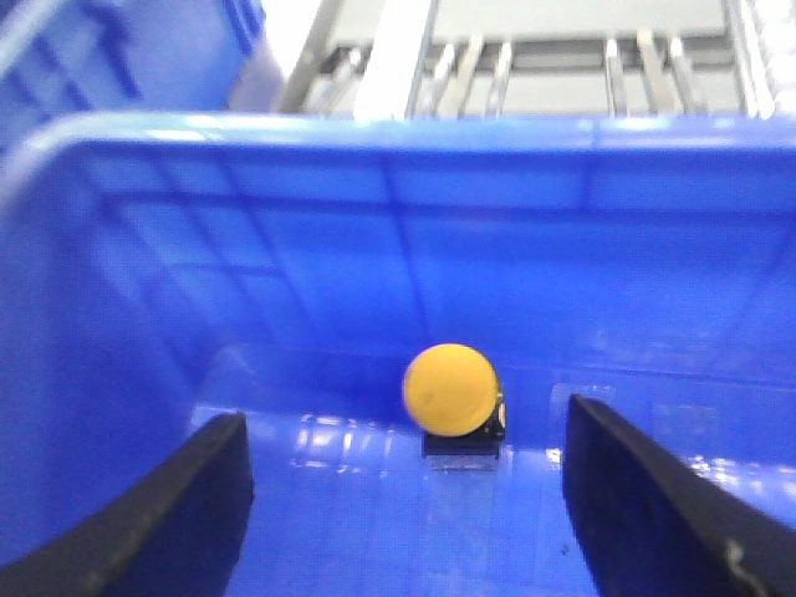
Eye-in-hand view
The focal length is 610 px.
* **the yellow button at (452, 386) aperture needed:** 37 millimetres
